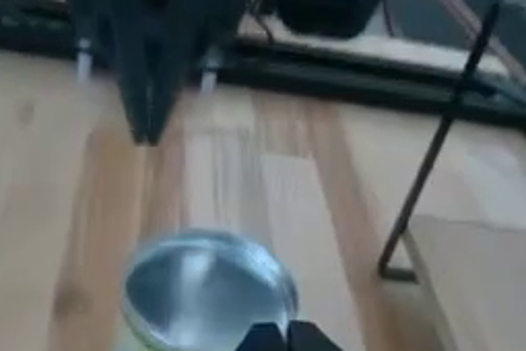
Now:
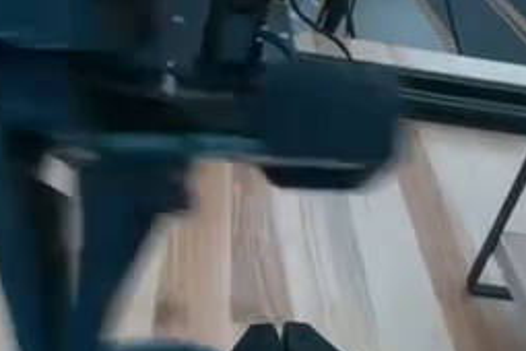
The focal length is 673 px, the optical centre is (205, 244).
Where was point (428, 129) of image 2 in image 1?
[348, 110]
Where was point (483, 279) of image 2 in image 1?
[393, 262]
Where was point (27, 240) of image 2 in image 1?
moved
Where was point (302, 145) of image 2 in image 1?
moved
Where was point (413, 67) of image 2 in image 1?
[338, 48]
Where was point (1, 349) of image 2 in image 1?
out of view
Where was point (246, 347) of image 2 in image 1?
on the gripper
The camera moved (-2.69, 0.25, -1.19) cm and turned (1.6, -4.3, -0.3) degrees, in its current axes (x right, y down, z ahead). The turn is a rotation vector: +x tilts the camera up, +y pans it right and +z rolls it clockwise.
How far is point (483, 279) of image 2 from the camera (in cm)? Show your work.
In image 1: (393, 262)
Lens distortion: small
Corrected for the turn = (393, 262) rotated by (-1.6, 4.3, 0.3) degrees = (449, 283)
Parallax in x = 449 - 483 = -34 px
Pixels from centre = 449 - 205 = 244 px
Depth = (focal length * move right - pixels from centre * move ahead) / parallax = (673 * (-2.69) - 244 * (-1.19)) / (-34) = (-1810.37 - (-290.36)) / (-34) = -1520.01 / (-34) = 44.7 cm
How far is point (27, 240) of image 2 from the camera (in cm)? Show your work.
In image 1: it moved, so can't triangulate
Estimated depth ≈ 19.5 cm
